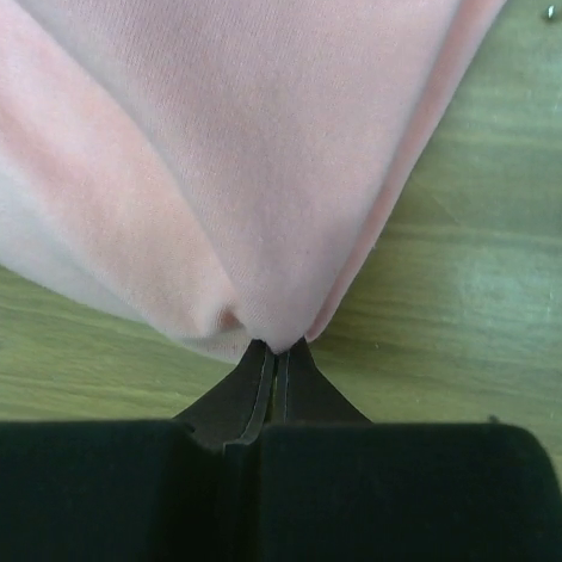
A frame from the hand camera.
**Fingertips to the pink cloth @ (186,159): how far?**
around 2.4 inches

